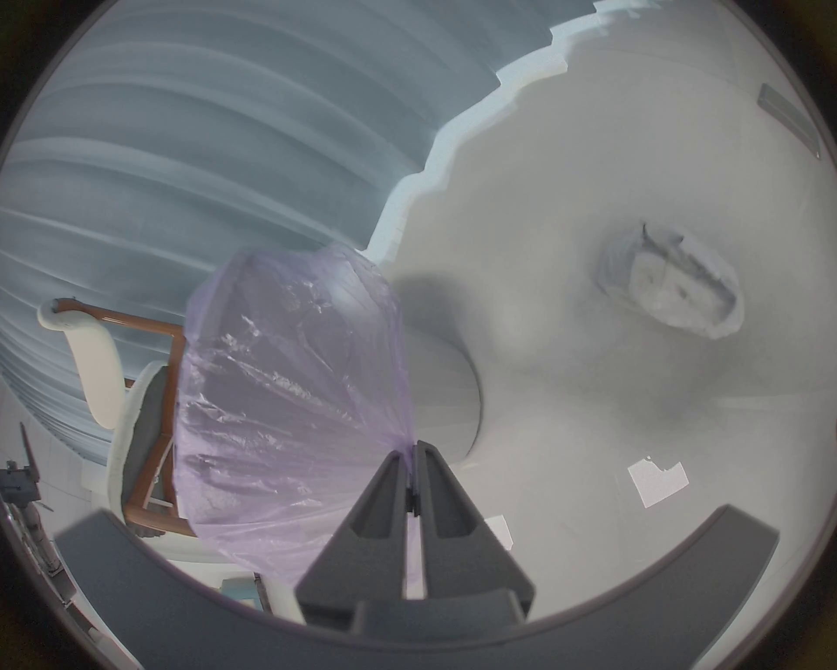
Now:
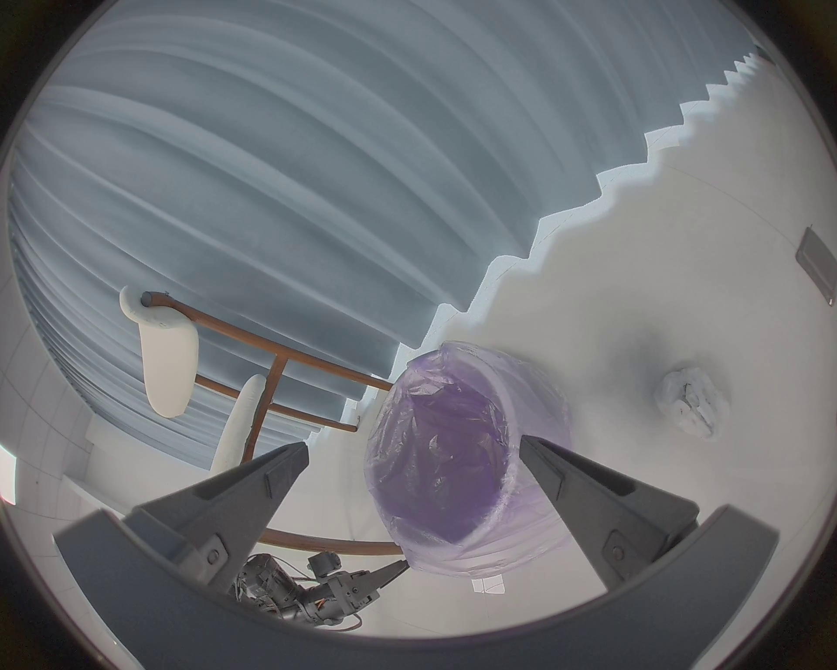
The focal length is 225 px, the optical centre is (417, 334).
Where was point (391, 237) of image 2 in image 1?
[254, 180]
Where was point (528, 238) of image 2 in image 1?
[421, 150]
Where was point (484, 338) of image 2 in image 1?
[388, 274]
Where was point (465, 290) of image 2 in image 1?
[361, 225]
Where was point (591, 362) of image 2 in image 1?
[502, 261]
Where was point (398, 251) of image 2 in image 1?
[265, 192]
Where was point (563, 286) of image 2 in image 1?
[463, 187]
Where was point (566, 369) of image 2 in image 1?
[471, 279]
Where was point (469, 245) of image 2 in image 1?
[358, 174]
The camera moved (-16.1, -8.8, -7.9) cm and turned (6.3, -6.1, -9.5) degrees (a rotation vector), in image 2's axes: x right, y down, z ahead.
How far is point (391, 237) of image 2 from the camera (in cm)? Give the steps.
Match in image 1: (254, 180)
Lens distortion: too large to triangulate
Depth ≈ 44.4 cm
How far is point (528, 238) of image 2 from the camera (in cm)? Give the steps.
Match in image 1: (421, 150)
Lens distortion: too large to triangulate
Depth ≈ 48.4 cm
